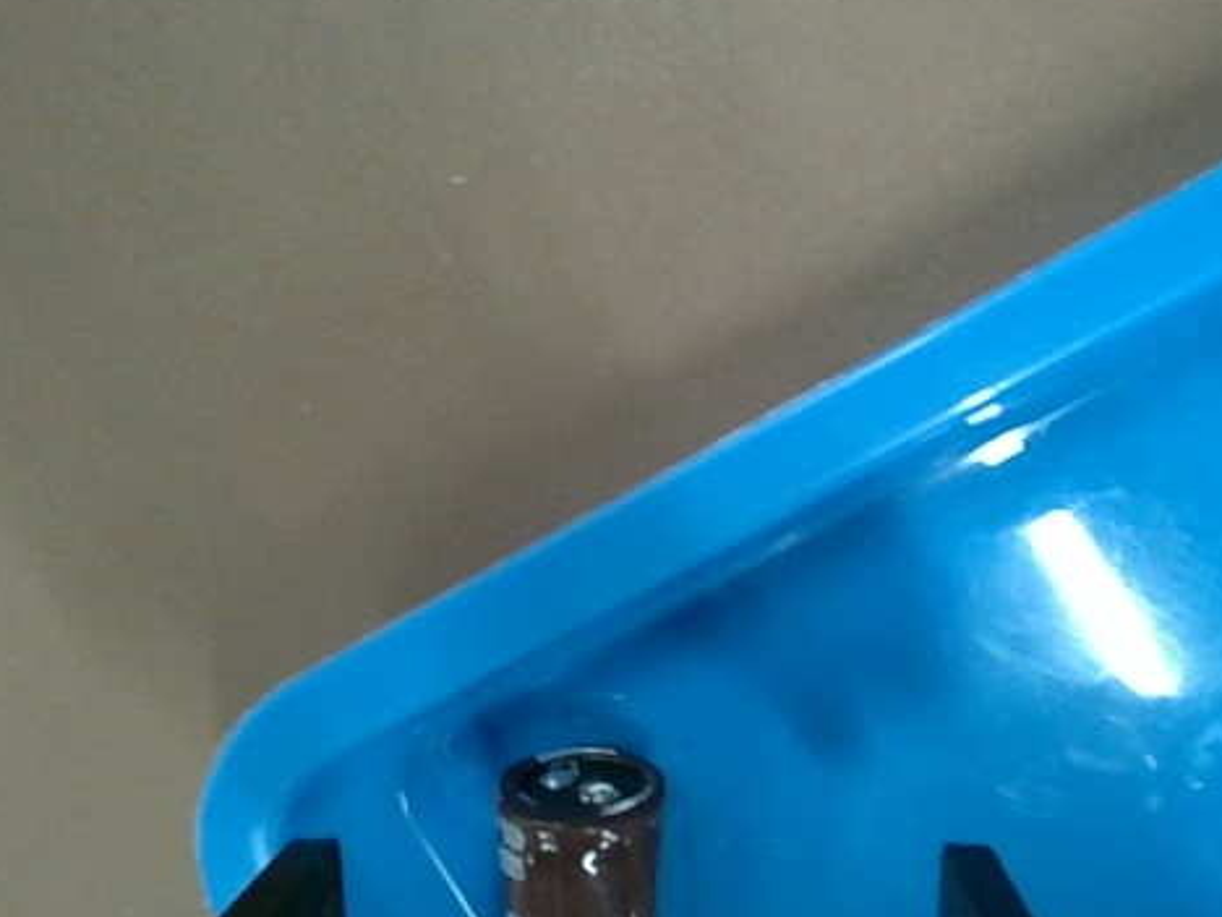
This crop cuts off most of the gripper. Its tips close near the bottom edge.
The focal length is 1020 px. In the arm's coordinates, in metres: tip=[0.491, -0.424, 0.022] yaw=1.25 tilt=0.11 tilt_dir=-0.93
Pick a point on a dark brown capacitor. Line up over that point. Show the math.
Dark brown capacitor: pixel (578, 805)
Going straight down, the gripper lands at: (644, 888)
Offset right in the image ≈ -0.011 m
Offset up in the image ≈ 0.013 m
Image right, in the arm's axes = (cos(yaw), sin(yaw)) = (cos(1.25), sin(1.25)) = (0.315, 0.949)
Image up, in the arm's axes = (-sin(yaw), cos(yaw)) = (-0.949, 0.315)
Move = offset right · image right + offset up · image up = -0.011 · (0.315, 0.949) + 0.013 · (-0.949, 0.315) = (-0.016, -0.006) m
New position = tip + move = (0.491, -0.424) + (-0.016, -0.006) = (0.475, -0.430) m
Distance to move = √((-0.016)² + (-0.006)²) = 0.017 m
Already lined up (within 0.02 m)? 0.017 < 0.02, so yes
